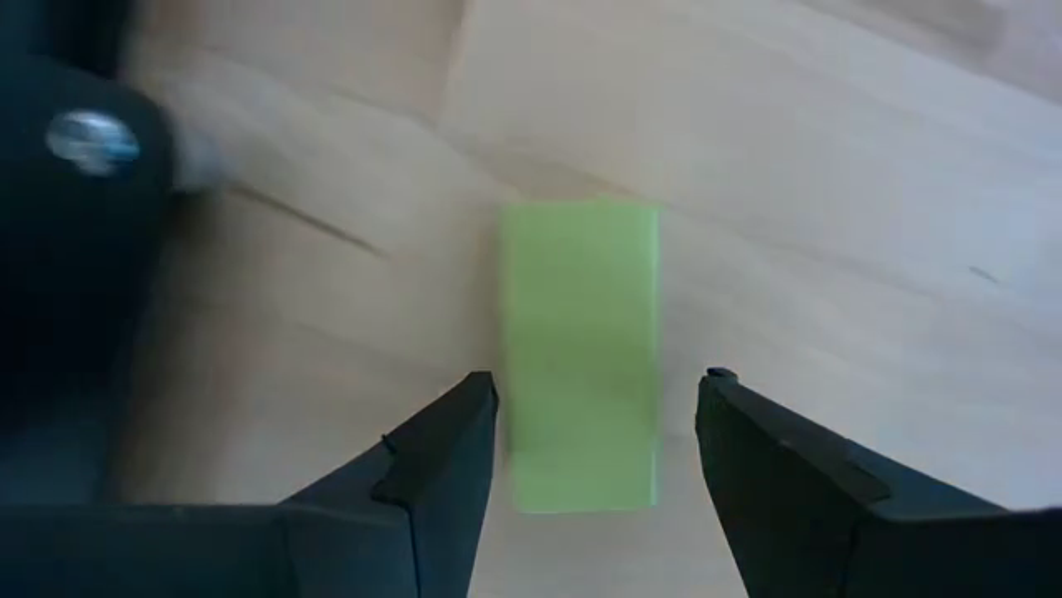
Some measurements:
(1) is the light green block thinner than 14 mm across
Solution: nope
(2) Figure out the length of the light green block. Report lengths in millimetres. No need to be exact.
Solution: 61
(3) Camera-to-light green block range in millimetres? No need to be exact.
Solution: 103
